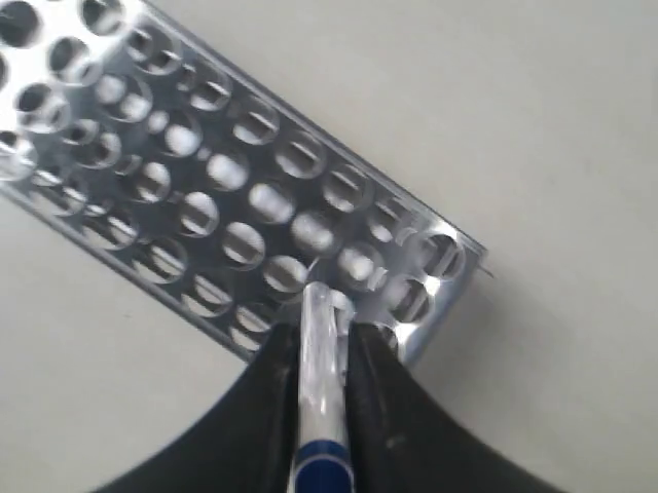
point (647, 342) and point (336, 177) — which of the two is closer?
point (336, 177)

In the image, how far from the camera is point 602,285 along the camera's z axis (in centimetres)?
33.4

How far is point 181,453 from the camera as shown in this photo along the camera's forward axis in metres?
0.07

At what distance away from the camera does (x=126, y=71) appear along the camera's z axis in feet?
0.74

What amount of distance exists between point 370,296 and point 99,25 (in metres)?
0.17

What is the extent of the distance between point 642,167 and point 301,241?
24.4 centimetres

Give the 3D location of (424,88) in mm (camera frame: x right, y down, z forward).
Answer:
(61, -87, 325)

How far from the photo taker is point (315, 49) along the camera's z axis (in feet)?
1.04

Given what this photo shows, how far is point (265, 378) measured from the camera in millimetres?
89

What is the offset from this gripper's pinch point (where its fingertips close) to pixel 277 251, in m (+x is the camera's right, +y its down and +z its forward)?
(-0.023, -0.020, 0.114)

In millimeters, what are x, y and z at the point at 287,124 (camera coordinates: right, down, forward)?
(-19, -46, 231)

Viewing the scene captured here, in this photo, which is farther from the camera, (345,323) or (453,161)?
(453,161)

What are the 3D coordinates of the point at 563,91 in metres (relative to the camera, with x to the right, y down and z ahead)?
(0.153, -0.087, 0.331)

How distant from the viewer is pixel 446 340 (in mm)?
328

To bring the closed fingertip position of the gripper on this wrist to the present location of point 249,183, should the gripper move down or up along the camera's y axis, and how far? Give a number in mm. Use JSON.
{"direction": "up", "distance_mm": 51}

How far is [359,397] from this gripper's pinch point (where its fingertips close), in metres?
0.03

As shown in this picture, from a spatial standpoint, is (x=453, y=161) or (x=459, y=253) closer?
(x=459, y=253)

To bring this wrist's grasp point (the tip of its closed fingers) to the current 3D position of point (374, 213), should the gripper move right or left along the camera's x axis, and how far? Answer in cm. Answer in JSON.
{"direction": "right", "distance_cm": 2.2}

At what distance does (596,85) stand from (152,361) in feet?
1.09

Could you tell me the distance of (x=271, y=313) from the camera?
0.24m

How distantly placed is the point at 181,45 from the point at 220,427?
0.19 metres

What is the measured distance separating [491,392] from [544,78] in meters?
0.21

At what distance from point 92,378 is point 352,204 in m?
0.20

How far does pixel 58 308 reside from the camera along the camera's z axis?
309 mm

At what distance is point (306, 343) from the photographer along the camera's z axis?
11.5 cm
